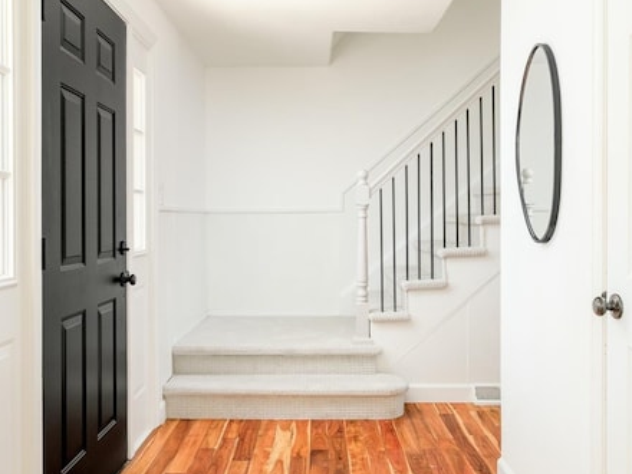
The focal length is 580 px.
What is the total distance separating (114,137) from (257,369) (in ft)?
6.18

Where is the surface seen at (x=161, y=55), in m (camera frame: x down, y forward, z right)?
(-1.13, 3.58, -0.96)

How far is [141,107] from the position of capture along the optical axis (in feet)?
10.8

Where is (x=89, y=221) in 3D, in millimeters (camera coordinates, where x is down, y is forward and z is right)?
(-65, 2472, -969)

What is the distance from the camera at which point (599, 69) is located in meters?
1.77

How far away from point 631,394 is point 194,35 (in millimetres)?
3621

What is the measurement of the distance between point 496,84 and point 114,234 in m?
3.10

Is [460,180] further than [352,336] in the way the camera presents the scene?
Yes

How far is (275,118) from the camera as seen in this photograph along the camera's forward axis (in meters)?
5.23

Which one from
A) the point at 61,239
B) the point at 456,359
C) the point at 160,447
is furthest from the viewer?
the point at 456,359

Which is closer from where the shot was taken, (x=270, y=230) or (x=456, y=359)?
(x=456, y=359)

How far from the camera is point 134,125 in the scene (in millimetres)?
3198

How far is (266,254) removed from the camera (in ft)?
17.4

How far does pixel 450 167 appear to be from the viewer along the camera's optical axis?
5.08 metres

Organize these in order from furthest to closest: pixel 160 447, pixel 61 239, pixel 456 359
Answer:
1. pixel 456 359
2. pixel 160 447
3. pixel 61 239

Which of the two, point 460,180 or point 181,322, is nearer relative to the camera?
point 181,322

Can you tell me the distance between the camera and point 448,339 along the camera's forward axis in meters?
3.97

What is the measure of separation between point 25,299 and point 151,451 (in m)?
1.55

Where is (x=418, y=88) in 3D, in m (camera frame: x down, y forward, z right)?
(-1.32, 5.14, 0.91)

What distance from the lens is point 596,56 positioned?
179 centimetres

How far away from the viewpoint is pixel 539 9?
2253mm

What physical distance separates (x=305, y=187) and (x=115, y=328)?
2.72 metres

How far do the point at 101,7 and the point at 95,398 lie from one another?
1.75m
